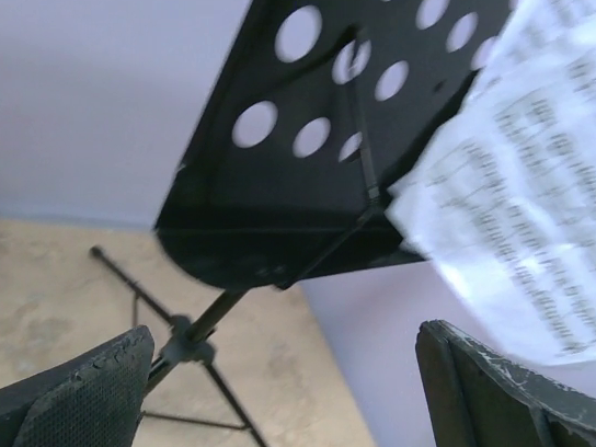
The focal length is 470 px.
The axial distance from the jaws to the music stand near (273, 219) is 0.113 m.
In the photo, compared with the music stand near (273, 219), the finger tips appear lower.
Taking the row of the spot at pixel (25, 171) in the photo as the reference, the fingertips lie below it.
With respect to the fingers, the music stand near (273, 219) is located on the left.
